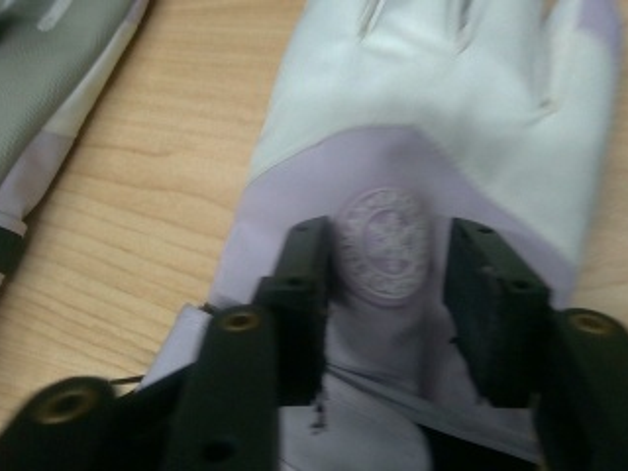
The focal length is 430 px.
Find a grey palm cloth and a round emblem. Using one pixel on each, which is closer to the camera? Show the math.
Grey palm cloth: at (18, 85), depth ≈ 17.0 cm
Round emblem: at (383, 220), depth ≈ 9.3 cm
Depths: 9.3 < 17.0
Answer: round emblem
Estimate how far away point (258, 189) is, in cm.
12.2
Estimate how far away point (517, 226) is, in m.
0.102
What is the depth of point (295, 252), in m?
0.086
